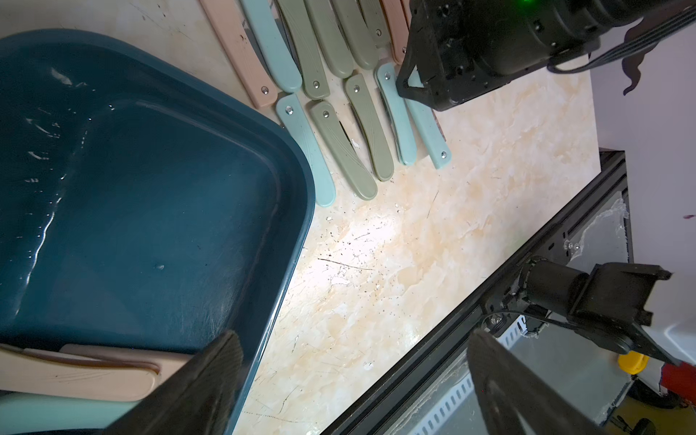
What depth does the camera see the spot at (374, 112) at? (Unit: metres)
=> 0.240 m
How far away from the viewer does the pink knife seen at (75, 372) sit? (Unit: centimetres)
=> 15.6 cm
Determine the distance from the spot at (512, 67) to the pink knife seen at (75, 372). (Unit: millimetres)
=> 327 mm
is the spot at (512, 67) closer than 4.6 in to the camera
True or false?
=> false
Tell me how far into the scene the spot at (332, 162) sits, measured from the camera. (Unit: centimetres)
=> 23.6 cm
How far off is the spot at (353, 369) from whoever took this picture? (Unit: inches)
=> 10.9 in
